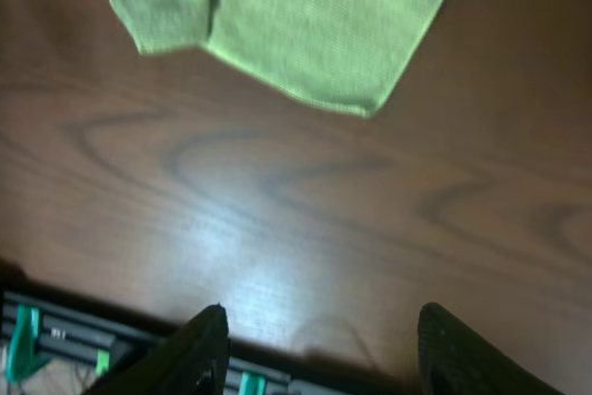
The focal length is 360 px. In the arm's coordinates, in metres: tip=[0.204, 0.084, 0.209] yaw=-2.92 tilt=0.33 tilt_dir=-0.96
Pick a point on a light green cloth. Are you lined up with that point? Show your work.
Light green cloth: at (328, 49)
Where the gripper would land: (352, 207)
Offset right in the picture ≈ -0.022 m
Offset up in the picture ≈ 0.130 m
Picture right, in the arm's axes = (cos(yaw), sin(yaw)) = (cos(-2.92), sin(-2.92)) = (-0.976, -0.220)
Picture up, in the arm's axes = (-sin(yaw), cos(yaw)) = (0.220, -0.976)
Move = offset right × picture right + offset up × picture up = -0.022 × (-0.976, -0.220) + 0.130 × (0.220, -0.976) = (0.050, -0.122) m
Goal = tip + move = (0.204, 0.084) + (0.050, -0.122) = (0.254, -0.038) m
Distance to move = √(0.050² + (-0.122)²) = 0.132 m
Lined up (within 0.02 m)? 0.132 ≥ 0.02, so no
